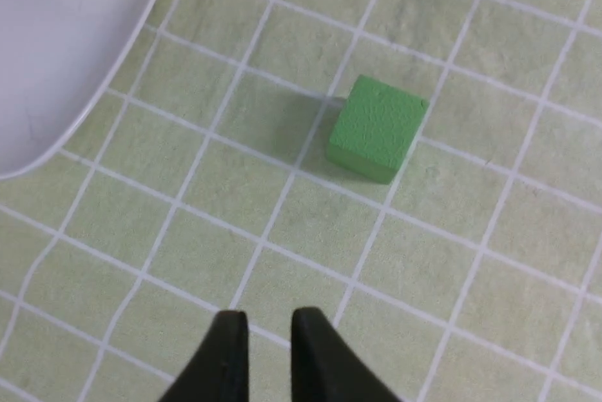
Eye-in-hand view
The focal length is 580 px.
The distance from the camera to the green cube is 0.267 m.
